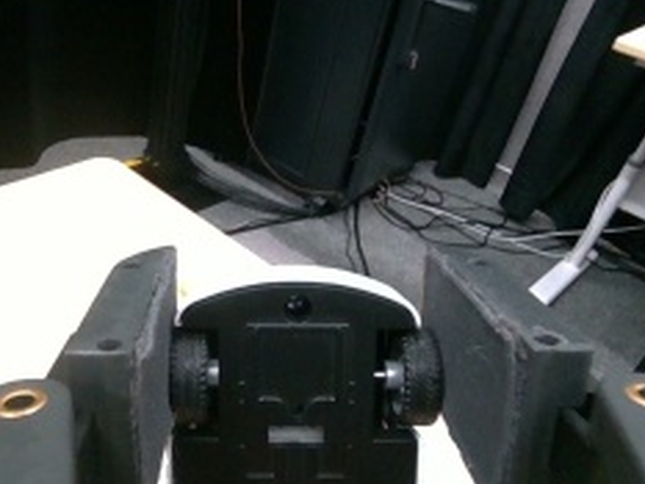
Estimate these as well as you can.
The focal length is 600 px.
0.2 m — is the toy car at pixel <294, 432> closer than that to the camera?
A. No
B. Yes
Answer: B
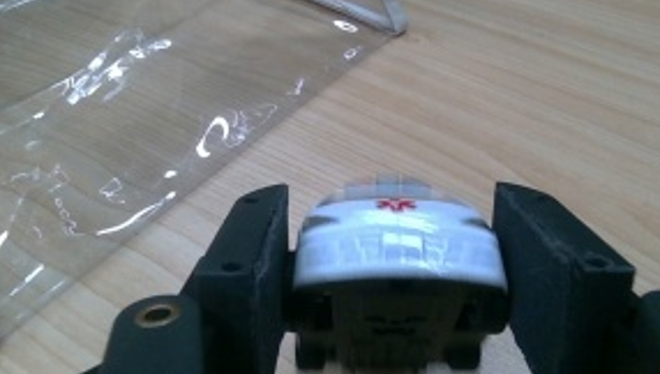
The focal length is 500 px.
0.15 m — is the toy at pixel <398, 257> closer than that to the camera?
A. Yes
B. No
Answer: A
